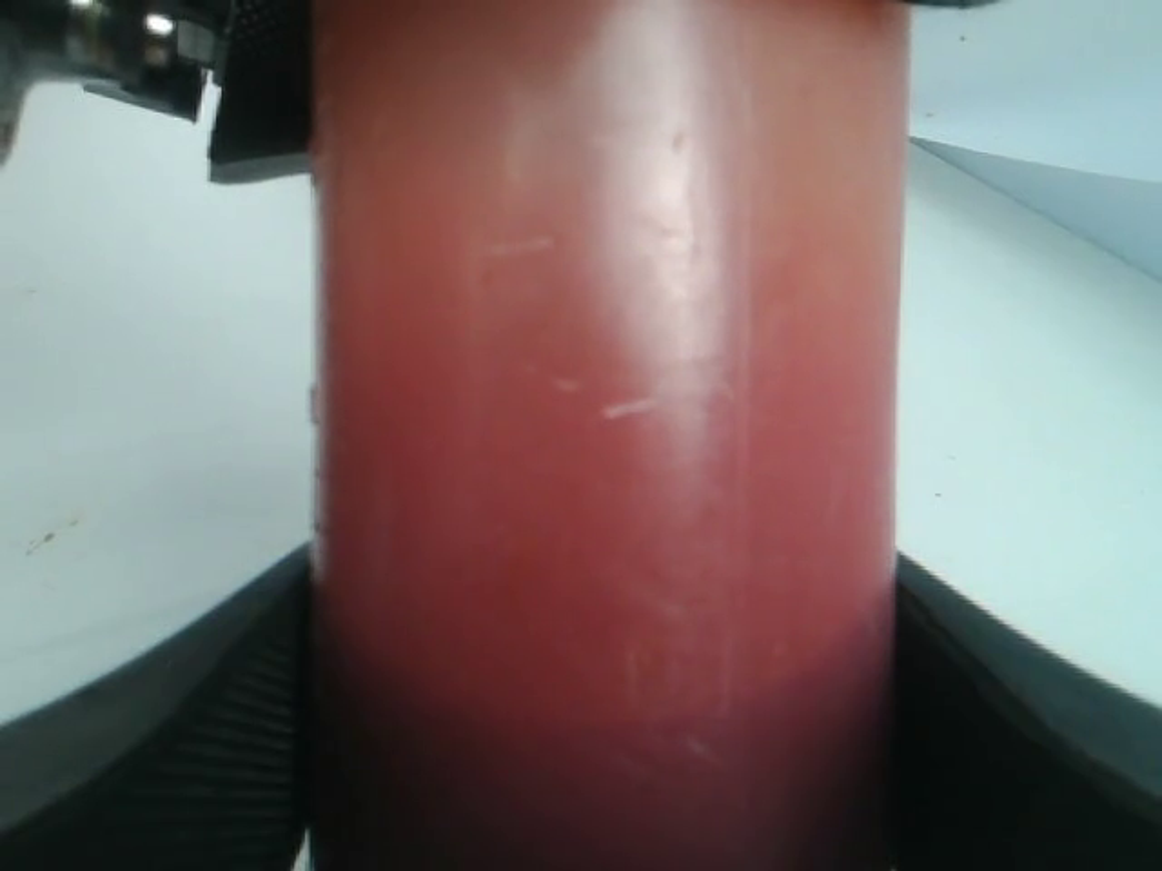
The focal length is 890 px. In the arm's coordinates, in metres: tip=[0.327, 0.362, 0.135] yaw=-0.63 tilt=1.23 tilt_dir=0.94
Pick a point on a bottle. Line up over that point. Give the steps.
Bottle: at (609, 418)
Going straight down, the gripper lands at: (591, 650)
Gap right in the image ≈ 0.000 m
Gap up in the image ≈ -0.009 m (as if seen from straight overhead; perspective puts the point's pixel above the landing spot)
Image right, in the arm's axes = (cos(yaw), sin(yaw)) = (cos(-0.63), sin(-0.63)) = (0.808, -0.589)
Image up, in the arm's axes = (-sin(yaw), cos(yaw)) = (0.589, 0.808)
Move = gap right × image right + gap up × image up = 0.000 × (0.808, -0.589) + (-0.009) × (0.589, 0.808) = (-0.005, -0.007) m
Target = tip + move = (0.327, 0.362) + (-0.005, -0.007) = (0.322, 0.355) m
Length of the move = √((-0.005)² + (-0.007)²) = 0.009 m
Lined up to begin with (within 0.02 m)? 0.009 < 0.02, so yes
